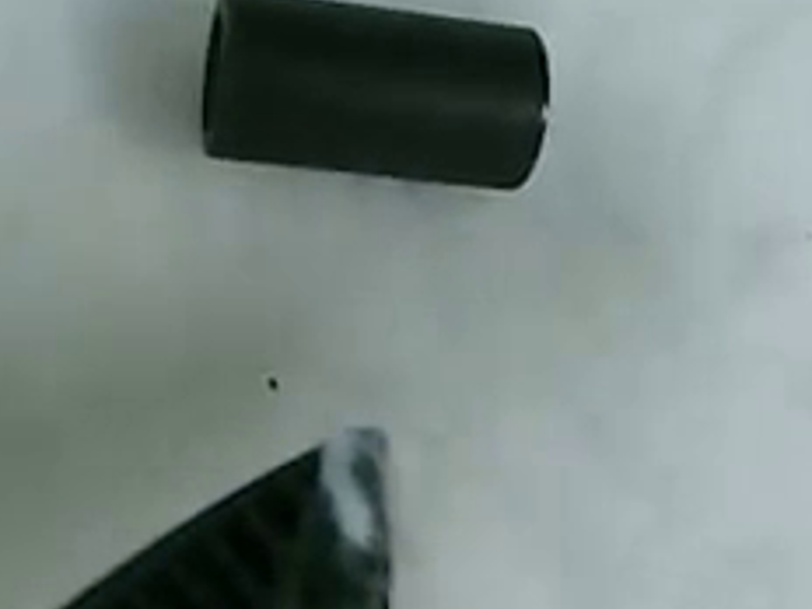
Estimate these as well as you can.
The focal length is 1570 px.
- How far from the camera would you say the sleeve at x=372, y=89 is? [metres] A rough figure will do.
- about 0.16m
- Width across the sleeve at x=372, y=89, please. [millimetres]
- about 18mm
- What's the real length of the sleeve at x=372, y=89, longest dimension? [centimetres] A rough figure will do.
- about 4cm
